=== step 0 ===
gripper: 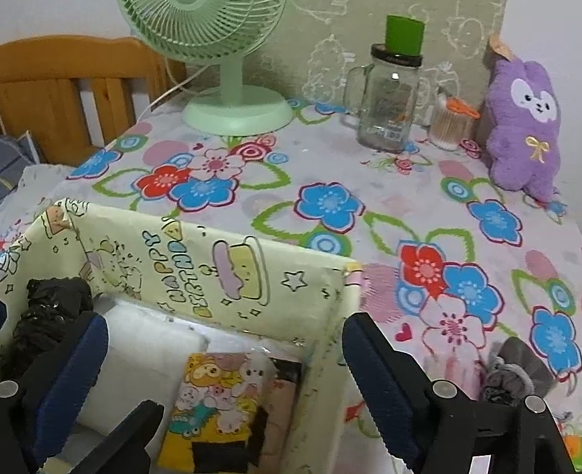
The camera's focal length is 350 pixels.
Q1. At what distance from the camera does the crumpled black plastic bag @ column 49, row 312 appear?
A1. around 16.1 cm

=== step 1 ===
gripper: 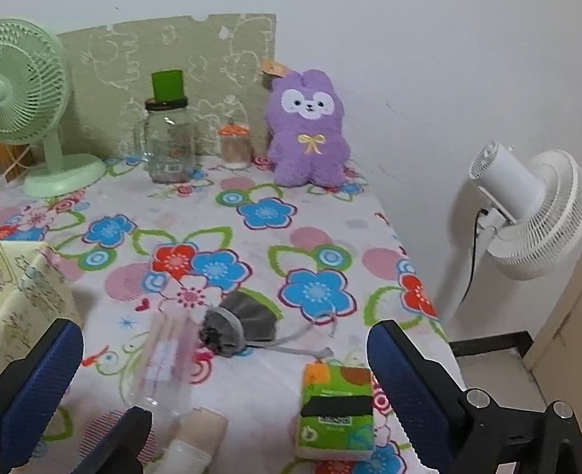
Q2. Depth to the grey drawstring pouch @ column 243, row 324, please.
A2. around 27.5 cm

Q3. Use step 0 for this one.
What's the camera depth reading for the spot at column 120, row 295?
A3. around 23.5 cm

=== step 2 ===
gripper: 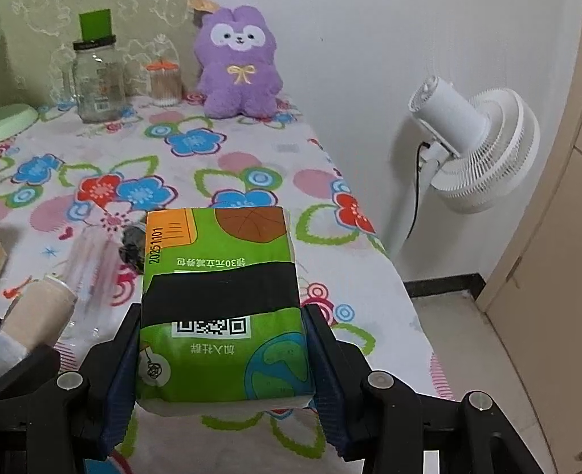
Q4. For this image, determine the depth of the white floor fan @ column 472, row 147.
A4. around 61.2 cm

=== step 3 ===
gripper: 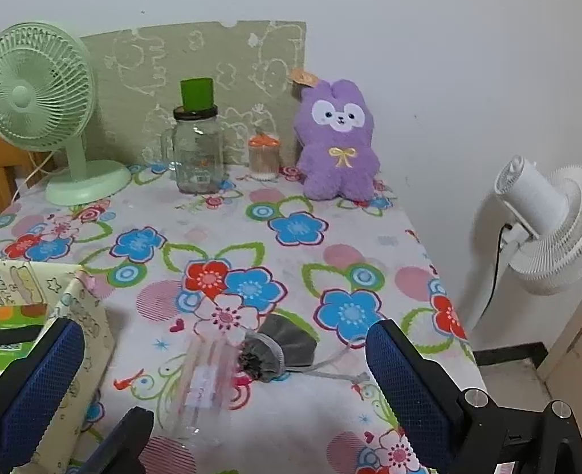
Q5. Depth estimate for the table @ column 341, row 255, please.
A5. around 44.2 cm

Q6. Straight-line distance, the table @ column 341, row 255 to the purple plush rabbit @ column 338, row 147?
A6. around 19.3 cm

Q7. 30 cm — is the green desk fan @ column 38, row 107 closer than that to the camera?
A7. no

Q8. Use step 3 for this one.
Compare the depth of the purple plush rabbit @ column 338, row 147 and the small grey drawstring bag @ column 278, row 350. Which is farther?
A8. the purple plush rabbit

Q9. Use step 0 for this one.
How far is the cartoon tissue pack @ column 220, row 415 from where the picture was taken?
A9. around 16.5 cm

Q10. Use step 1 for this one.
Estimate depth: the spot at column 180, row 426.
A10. around 22.1 cm

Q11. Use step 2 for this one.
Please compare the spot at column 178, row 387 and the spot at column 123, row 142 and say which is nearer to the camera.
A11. the spot at column 178, row 387

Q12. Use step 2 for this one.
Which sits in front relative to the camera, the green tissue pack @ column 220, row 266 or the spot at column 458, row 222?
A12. the green tissue pack @ column 220, row 266

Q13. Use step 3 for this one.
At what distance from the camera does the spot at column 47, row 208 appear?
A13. around 50.2 cm

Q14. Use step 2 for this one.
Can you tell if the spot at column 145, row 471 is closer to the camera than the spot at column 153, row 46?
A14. yes

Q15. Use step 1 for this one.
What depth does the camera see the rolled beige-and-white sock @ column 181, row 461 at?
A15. around 18.2 cm

